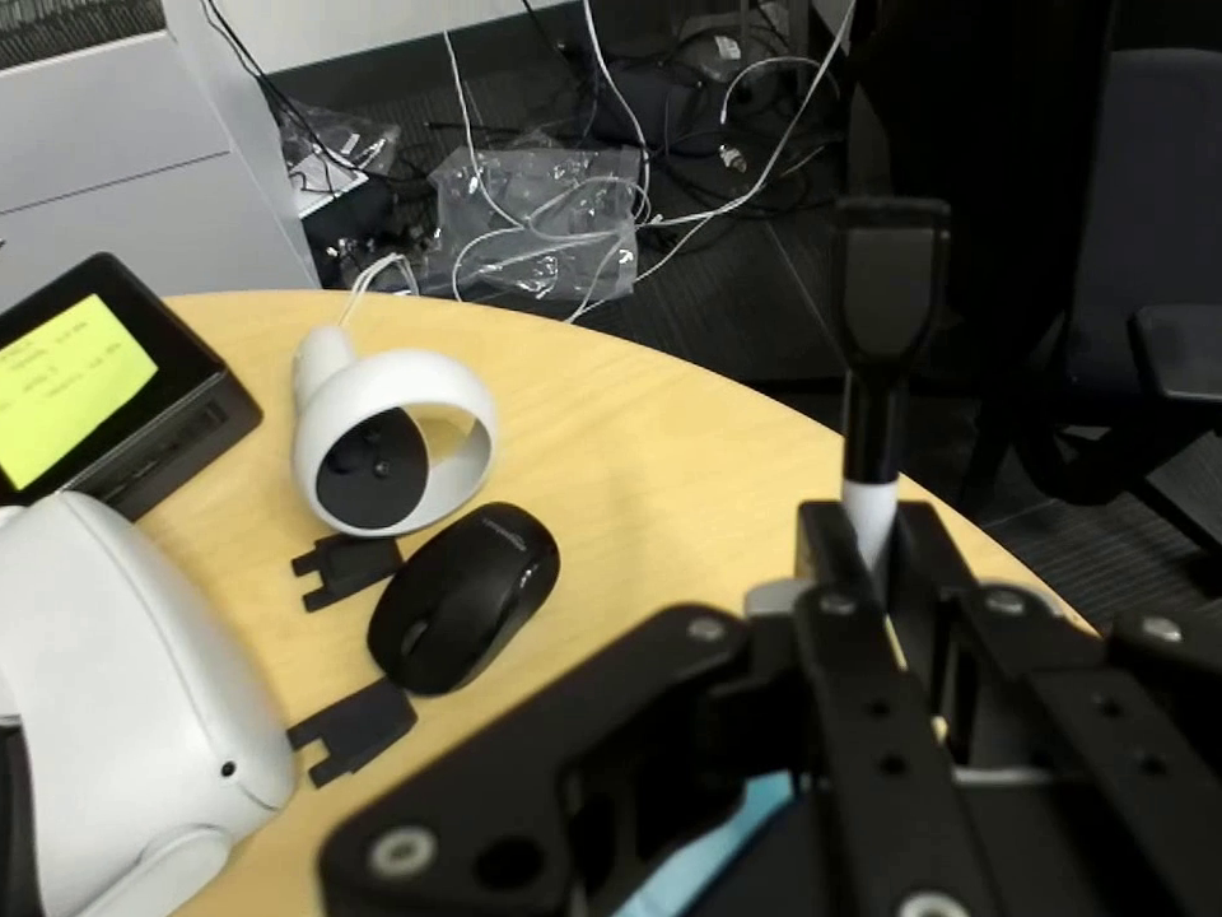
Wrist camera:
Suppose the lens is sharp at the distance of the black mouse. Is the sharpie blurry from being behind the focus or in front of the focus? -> In front of the focus.
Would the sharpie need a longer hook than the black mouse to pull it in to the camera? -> No.
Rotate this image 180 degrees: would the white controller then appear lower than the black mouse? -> Yes.
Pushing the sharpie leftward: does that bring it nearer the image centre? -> Yes.
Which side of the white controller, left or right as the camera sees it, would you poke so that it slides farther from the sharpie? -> Right.
